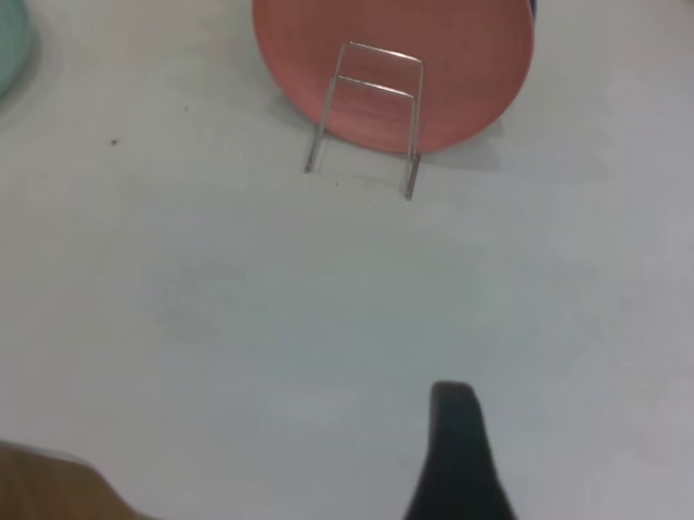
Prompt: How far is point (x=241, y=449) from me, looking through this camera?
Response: 41.8 cm

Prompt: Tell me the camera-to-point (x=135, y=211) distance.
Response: 50.0 cm

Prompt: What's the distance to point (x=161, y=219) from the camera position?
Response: 49.9 cm

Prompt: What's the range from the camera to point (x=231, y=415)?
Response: 42.8 cm

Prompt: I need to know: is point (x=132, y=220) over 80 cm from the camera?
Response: no

